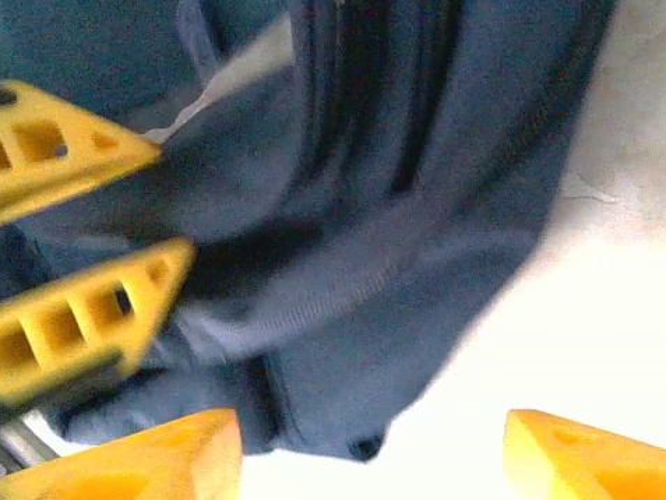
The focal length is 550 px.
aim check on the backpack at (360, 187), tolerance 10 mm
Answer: Nope.
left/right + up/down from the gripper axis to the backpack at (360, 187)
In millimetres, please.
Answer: left by 2, up by 20
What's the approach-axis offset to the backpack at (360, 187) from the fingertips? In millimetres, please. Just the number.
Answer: 64
